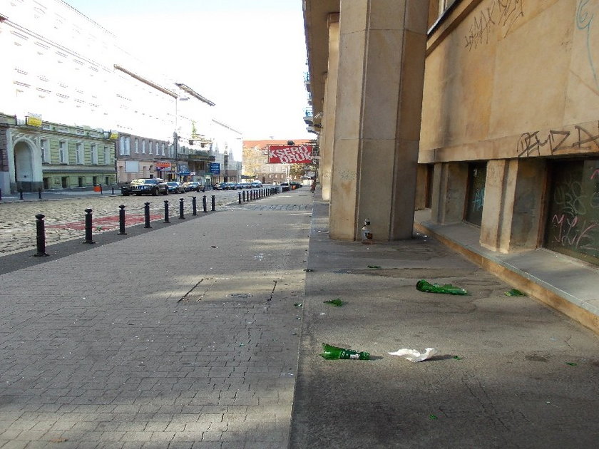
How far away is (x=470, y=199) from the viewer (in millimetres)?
9672

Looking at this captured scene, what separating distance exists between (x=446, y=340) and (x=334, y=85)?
2009cm

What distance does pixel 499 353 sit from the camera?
362cm

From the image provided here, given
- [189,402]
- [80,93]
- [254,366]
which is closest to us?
[189,402]

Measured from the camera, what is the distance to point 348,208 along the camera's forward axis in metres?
9.59

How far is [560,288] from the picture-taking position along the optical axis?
4.61 m

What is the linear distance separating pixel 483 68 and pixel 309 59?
2215 centimetres

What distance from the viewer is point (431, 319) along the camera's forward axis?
448cm

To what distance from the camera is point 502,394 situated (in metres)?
2.97

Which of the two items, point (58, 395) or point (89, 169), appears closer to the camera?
point (58, 395)

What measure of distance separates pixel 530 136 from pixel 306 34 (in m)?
20.3

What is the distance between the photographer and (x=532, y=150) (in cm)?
567

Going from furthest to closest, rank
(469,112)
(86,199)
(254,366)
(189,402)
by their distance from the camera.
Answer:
(86,199), (469,112), (254,366), (189,402)

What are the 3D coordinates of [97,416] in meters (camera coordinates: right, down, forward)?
(-1.54, 1.46, 3.24)

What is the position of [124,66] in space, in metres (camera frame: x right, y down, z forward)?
(-21.13, -19.06, 51.44)

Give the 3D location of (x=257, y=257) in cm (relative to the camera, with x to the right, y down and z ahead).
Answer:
(-94, 74, 946)

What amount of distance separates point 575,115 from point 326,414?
4387 mm

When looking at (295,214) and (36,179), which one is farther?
(36,179)

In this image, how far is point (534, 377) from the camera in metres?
3.21

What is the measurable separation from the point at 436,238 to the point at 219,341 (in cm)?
658

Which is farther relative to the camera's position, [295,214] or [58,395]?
[295,214]

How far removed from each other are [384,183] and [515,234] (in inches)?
138

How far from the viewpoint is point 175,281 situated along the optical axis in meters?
7.35
